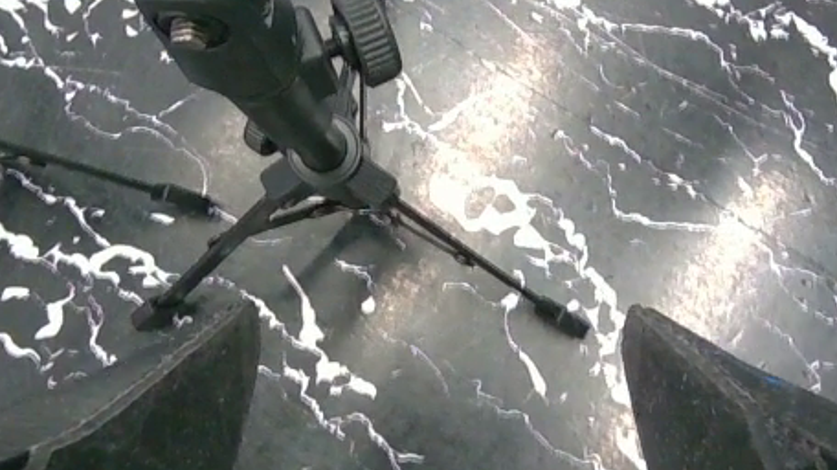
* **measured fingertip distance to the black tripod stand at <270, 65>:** 6.1 cm.
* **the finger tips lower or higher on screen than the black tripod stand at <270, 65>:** Lower.
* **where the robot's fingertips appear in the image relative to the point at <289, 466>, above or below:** Above.
